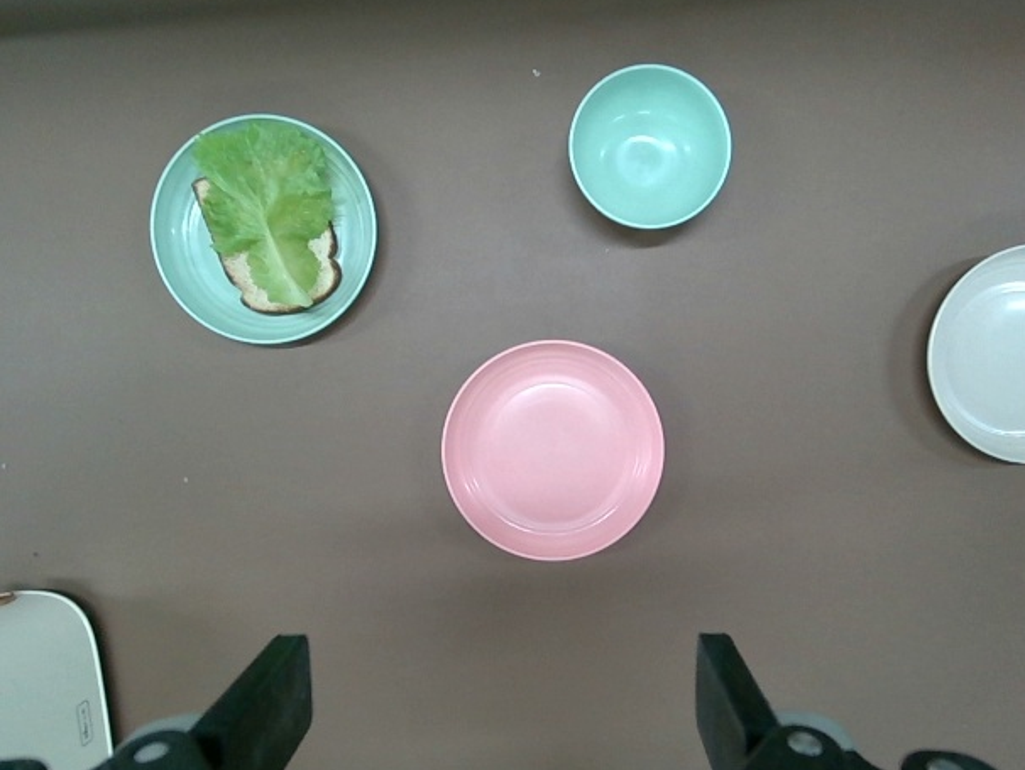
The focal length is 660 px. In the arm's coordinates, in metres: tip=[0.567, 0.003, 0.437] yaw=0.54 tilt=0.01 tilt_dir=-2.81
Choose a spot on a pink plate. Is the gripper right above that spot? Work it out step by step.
Pink plate: pixel (553, 444)
Spot straight below the gripper: (539, 428)
Error right in the image: about 0.013 m
Error up in the image: about -0.014 m
Image right, in the arm's axes = (cos(yaw), sin(yaw)) = (cos(0.54), sin(0.54)) = (0.858, 0.514)
Image up, in the arm's axes = (-sin(yaw), cos(yaw)) = (-0.514, 0.858)
Move = error right * image right + error up * image up = 0.013 * (0.858, 0.514) + (-0.014) * (-0.514, 0.858) = (0.018, -0.005) m
Goal = tip + move = (0.567, 0.003) + (0.018, -0.005) = (0.585, -0.002) m
Length of the move = sqrt(0.018^2 + (-0.005)^2) = 0.019 m
Lined up (within 0.02 m)? 0.019 < 0.02, so yes
